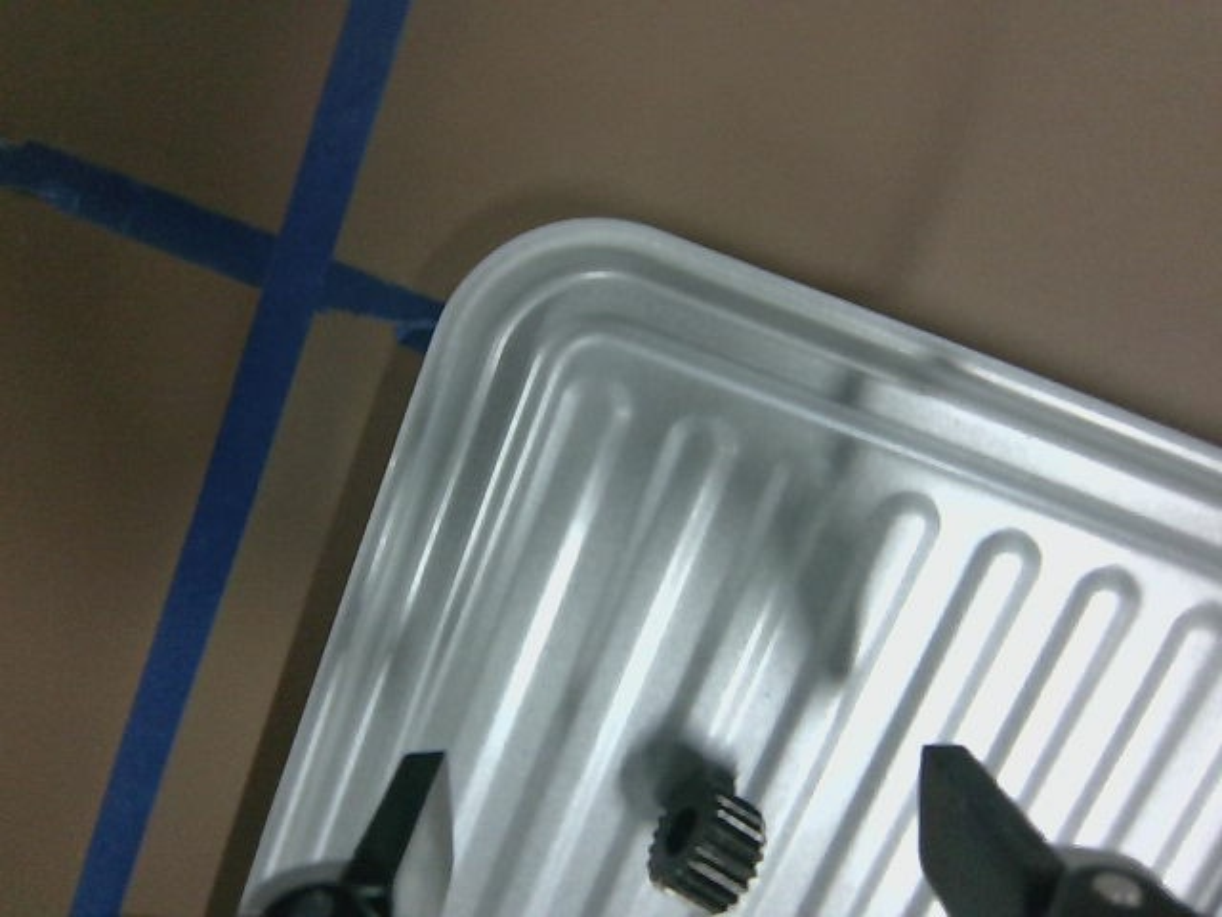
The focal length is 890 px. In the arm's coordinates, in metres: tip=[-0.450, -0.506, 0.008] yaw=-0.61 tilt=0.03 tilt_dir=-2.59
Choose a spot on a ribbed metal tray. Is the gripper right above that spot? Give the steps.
Ribbed metal tray: pixel (715, 514)
Going straight down, the gripper lands at: (676, 745)
Offset right in the picture ≈ 0.008 m
Offset up in the picture ≈ 0.046 m
Picture right, in the arm's axes = (cos(yaw), sin(yaw)) = (cos(-0.61), sin(-0.61)) = (0.820, -0.573)
Picture up, in the arm's axes = (-sin(yaw), cos(yaw)) = (0.573, 0.820)
Move = offset right * picture right + offset up * picture up = 0.008 * (0.820, -0.573) + 0.046 * (0.573, 0.820) = (0.033, 0.033) m
Target = tip + move = (-0.450, -0.506) + (0.033, 0.033) = (-0.417, -0.473) m
Distance to move = sqrt(0.033^2 + 0.033^2) = 0.047 m
Lined up (within 0.02 m)? 0.047 >= 0.02, so no
